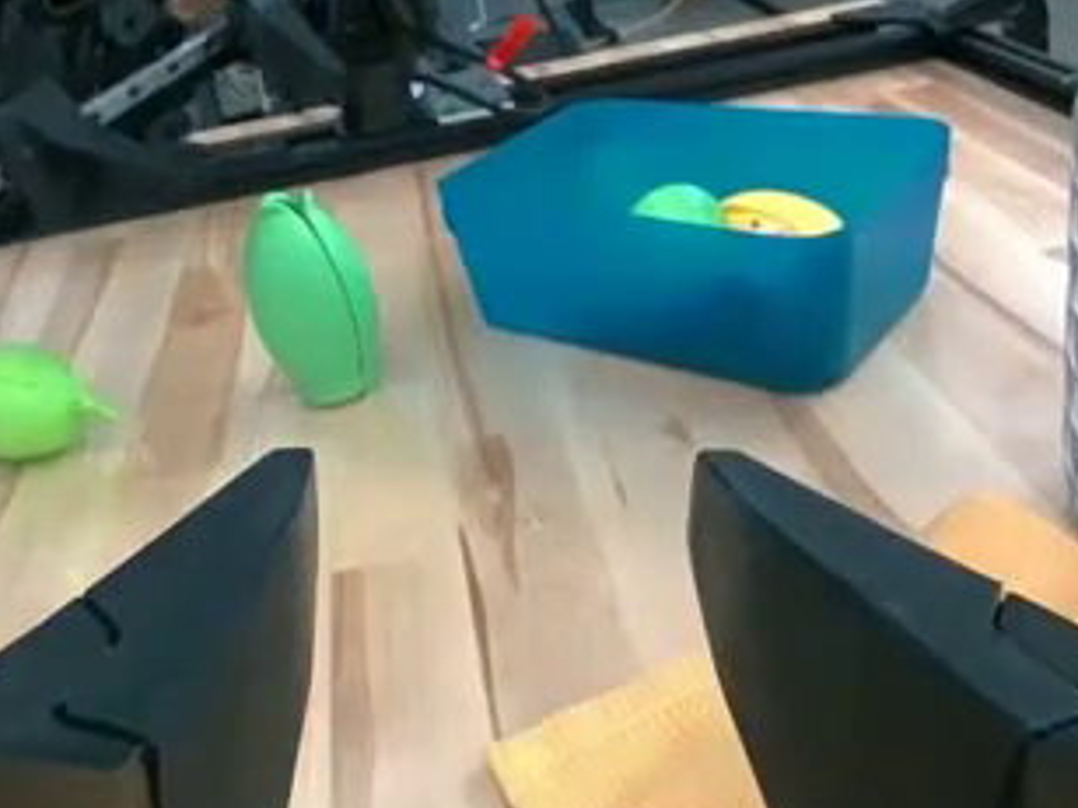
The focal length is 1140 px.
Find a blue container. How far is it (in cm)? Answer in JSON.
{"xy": [761, 309], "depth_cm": 40.7}
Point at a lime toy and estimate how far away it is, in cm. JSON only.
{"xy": [22, 407], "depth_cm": 46.2}
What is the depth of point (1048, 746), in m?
0.060
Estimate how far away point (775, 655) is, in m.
0.093
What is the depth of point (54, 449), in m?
0.472
